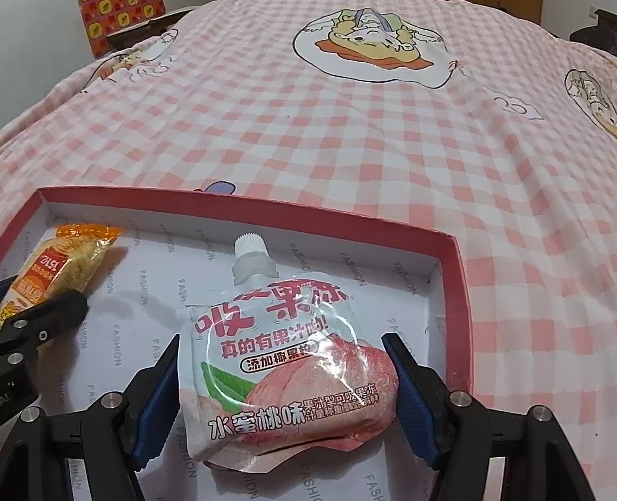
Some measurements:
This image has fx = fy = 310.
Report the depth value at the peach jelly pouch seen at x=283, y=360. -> Close to 8.9 centimetres.
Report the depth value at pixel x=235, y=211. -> Close to 14.0 centimetres.
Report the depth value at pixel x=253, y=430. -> Close to 7.5 centimetres.
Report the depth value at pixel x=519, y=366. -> Close to 10.7 centimetres.
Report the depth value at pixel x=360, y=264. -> Close to 14.2 centimetres.
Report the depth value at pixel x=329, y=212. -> Close to 13.0 centimetres.
